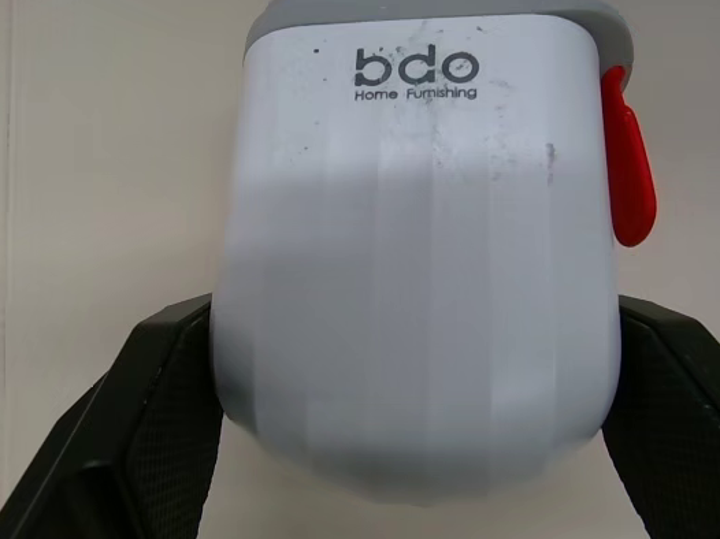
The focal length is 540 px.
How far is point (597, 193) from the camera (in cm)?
7.8
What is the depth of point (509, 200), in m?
0.074
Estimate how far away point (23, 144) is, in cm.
15.5
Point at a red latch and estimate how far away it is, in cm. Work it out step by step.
Location: (631, 182)
Edges: (621, 68), (637, 244)
Apparent span = √((637 - 621)² + (244 - 68)²) = 177 px
Real span ≈ 3.1 cm
Distance from the camera = focal length × real span / apparent span = 540 × 3.1 / 177 = 9.5 cm
